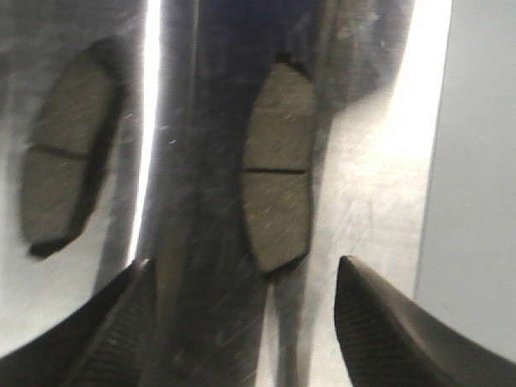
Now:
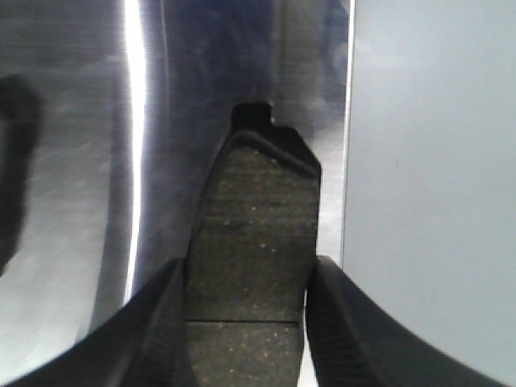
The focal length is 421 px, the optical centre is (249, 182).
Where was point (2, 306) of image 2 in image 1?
[77, 266]
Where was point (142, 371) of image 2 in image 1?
on the gripper
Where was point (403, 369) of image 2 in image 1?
on the gripper
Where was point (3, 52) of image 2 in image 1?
[93, 17]
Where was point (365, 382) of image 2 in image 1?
on the gripper
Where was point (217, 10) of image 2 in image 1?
out of view
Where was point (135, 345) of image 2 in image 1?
on the gripper
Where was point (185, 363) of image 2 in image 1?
on the gripper
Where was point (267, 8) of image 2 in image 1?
out of view
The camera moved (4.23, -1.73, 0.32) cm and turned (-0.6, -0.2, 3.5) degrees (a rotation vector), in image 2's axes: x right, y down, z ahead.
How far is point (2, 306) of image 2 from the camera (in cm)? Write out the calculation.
In image 1: (77, 266)
Lens distortion: small
With the camera's turn undone = (77, 266) rotated by (0.6, 0.2, -3.5) degrees = (84, 272)
Parallax in x = 84 - 2 = 82 px
Pixels from centre = 84 - 249 = -165 px
Depth = (focal length × move right - pixels from centre × move ahead) / parallax = (421 × 4.23 - (-165) × 0.32) / 82 = (1780.83 - (-52.8)) / 82 = 1833.63 / 82 = 22.4 cm
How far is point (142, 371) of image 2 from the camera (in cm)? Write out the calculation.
In image 1: it moves with the camera, so can't triangulate
Depth ≈ 7.2 cm
